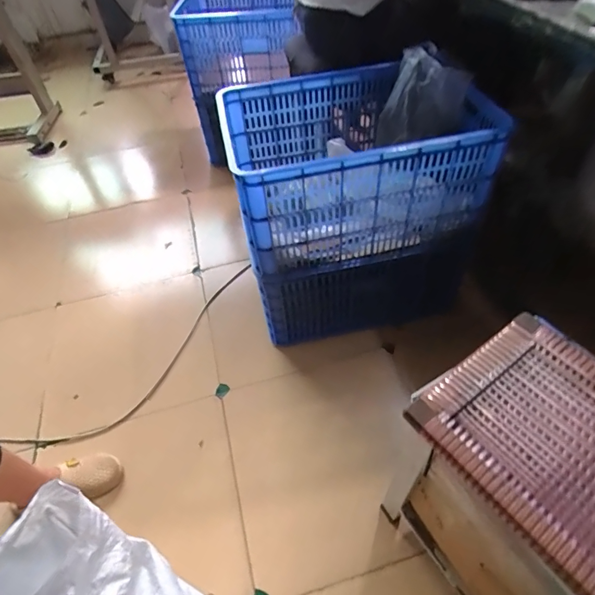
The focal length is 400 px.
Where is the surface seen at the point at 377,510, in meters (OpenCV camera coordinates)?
(0.181, 0.482, 0.913)

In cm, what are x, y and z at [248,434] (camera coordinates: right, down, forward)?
(-12.8, 36.2, 106.2)

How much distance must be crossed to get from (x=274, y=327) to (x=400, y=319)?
36.7 centimetres

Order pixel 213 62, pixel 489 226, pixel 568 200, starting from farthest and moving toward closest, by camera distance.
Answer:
pixel 213 62, pixel 489 226, pixel 568 200

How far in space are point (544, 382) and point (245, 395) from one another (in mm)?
801

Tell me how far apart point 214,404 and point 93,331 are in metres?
0.533

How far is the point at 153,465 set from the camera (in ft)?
3.328

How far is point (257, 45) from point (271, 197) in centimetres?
90.9

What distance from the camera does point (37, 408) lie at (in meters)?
1.137

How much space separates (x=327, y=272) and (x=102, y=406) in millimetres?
741

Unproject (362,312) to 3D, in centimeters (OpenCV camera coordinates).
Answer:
(18.9, 4.3, 117.7)

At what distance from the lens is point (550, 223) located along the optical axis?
1151 mm

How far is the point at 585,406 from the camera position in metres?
0.449

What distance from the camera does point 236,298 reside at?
1281mm

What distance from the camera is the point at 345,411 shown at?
1077 mm

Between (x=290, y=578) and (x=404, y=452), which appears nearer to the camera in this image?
(x=290, y=578)

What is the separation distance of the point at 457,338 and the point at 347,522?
562 millimetres

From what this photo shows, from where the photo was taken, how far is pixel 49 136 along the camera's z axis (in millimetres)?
2035

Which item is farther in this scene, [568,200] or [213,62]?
[213,62]

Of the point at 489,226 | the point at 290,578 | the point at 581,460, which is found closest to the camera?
the point at 581,460

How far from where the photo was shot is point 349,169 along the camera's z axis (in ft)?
2.585

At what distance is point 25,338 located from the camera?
1301mm

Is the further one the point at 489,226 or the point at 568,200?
the point at 489,226
